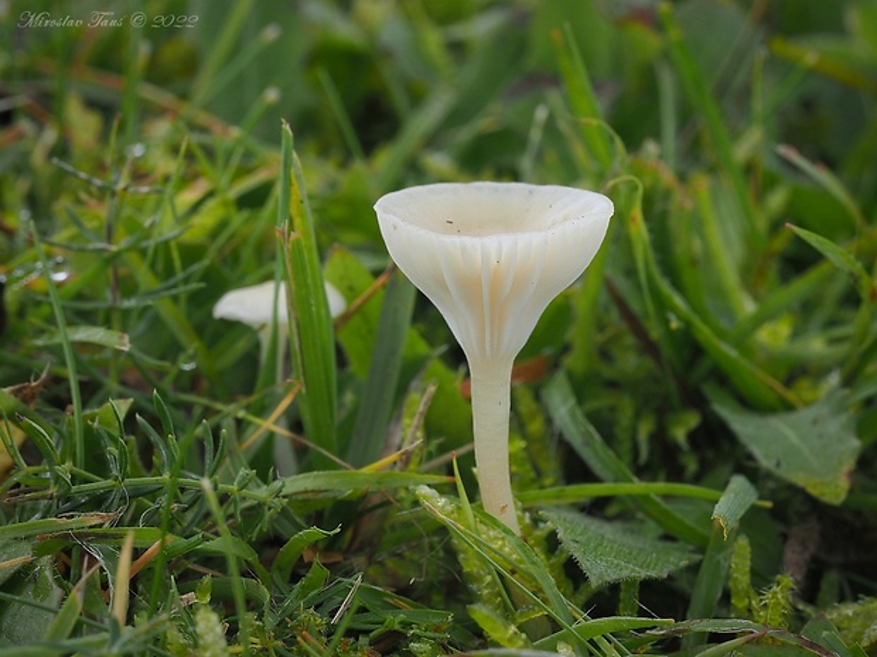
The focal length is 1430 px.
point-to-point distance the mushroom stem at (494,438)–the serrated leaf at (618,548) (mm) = 24
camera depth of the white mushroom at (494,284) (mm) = 154
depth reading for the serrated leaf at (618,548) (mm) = 175
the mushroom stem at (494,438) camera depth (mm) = 165
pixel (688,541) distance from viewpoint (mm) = 186
